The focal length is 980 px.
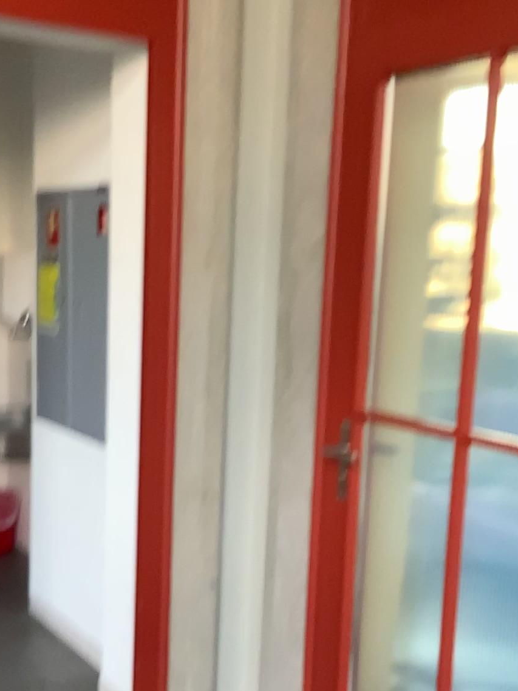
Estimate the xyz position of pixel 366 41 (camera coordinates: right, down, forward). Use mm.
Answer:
(283, -797, 2682)

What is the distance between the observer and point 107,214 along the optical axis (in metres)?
3.32

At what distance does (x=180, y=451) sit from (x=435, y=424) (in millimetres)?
748

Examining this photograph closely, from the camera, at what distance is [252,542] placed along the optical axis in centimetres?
301

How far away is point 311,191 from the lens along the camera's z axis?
2844mm

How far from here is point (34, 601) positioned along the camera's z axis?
4.00 meters

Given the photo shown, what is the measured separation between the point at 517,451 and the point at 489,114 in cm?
77

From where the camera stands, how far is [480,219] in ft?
7.62

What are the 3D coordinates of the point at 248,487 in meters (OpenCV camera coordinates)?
(-0.03, 0.44, 3.00)

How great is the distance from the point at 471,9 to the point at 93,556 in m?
2.16

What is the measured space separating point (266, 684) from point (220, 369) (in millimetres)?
988

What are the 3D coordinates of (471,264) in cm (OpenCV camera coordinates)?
(50, -19, 234)

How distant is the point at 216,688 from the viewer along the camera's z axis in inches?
119

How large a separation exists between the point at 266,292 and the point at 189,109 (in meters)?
0.56

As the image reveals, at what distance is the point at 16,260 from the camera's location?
16.3ft

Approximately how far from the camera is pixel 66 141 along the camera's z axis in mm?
3673

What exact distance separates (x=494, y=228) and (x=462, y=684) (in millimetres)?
1109

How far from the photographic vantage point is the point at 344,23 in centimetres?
274
